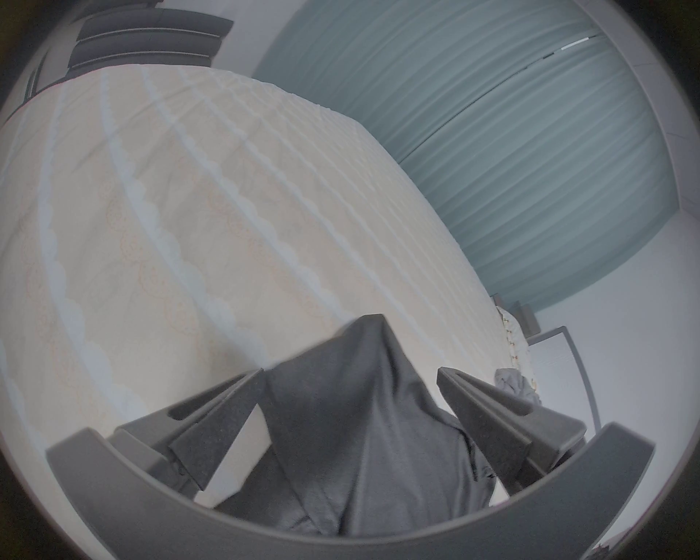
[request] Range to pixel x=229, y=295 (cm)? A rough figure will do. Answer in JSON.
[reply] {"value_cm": 11}
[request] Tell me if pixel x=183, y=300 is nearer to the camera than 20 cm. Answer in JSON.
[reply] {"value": true}
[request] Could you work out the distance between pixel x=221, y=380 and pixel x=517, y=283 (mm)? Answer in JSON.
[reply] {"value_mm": 1883}
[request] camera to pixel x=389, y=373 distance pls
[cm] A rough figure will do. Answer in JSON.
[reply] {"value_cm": 17}
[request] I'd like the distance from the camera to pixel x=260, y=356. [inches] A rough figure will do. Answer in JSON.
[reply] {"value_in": 4}
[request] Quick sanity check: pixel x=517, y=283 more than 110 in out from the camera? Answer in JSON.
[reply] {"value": false}
